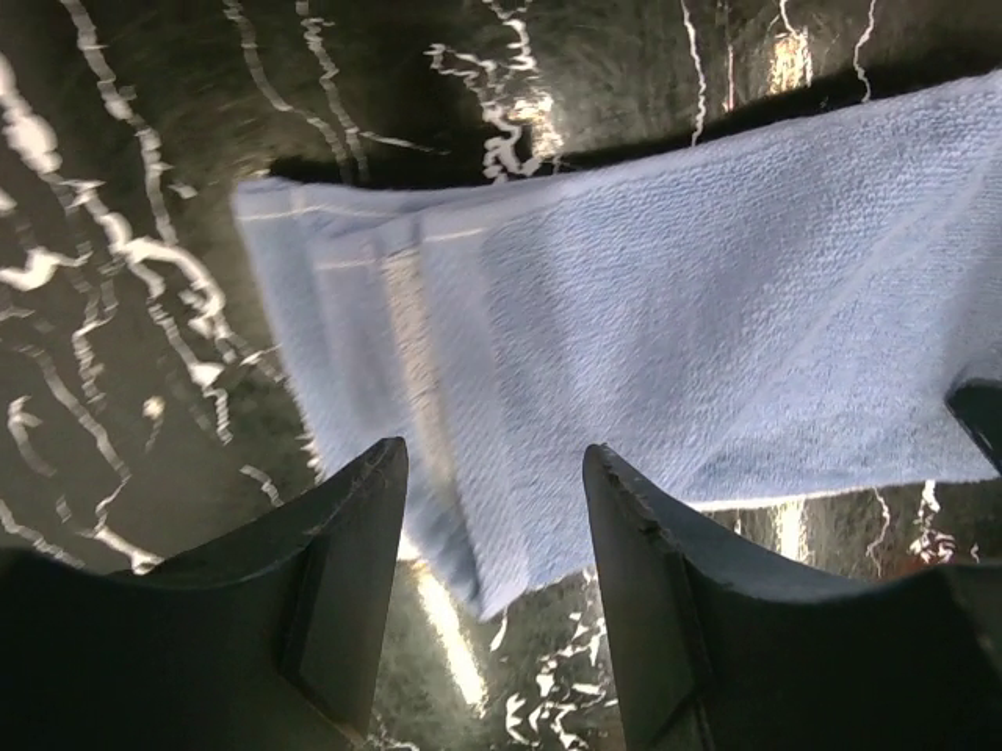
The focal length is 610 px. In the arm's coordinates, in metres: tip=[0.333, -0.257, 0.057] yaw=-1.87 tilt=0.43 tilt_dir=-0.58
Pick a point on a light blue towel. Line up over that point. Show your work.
Light blue towel: at (753, 312)
Where the gripper would land: (487, 419)
Gap right in the picture ≈ 0.072 m
Gap up in the picture ≈ 0.028 m
Picture right, in the arm's axes = (cos(yaw), sin(yaw)) = (cos(-1.87), sin(-1.87)) = (-0.295, -0.956)
Picture up, in the arm's axes = (-sin(yaw), cos(yaw)) = (0.956, -0.295)
Move = gap right * picture right + gap up * picture up = 0.072 * (-0.295, -0.956) + 0.028 * (0.956, -0.295) = (0.006, -0.077) m
Target = tip + move = (0.333, -0.257) + (0.006, -0.077) = (0.339, -0.334) m
Distance to move = sqrt(0.006^2 + (-0.077)^2) = 0.077 m
Lined up already (within 0.02 m)? 0.077 >= 0.02, so no
